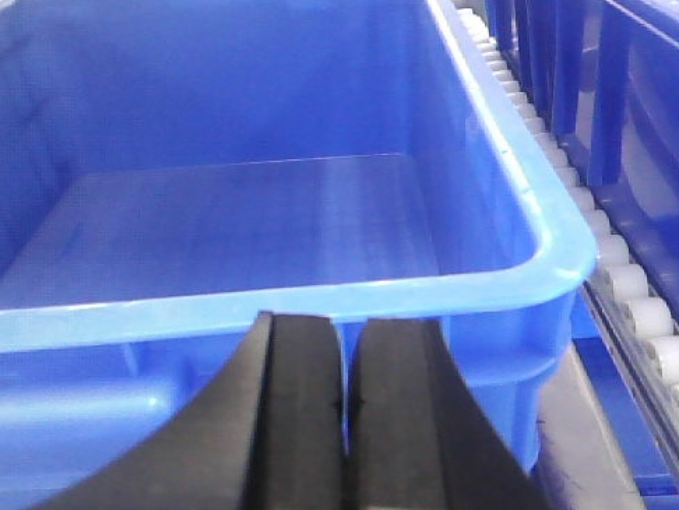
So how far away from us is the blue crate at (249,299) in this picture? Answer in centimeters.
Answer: Roughly 18.1 cm
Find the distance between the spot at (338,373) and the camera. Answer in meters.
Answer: Roughly 0.103 m
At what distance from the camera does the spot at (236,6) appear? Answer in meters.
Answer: Roughly 0.528 m
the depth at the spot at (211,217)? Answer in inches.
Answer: Roughly 21.2 in
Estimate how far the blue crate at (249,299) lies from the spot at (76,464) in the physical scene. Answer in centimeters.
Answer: Roughly 7.1 cm
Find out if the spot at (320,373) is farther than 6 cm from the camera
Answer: Yes
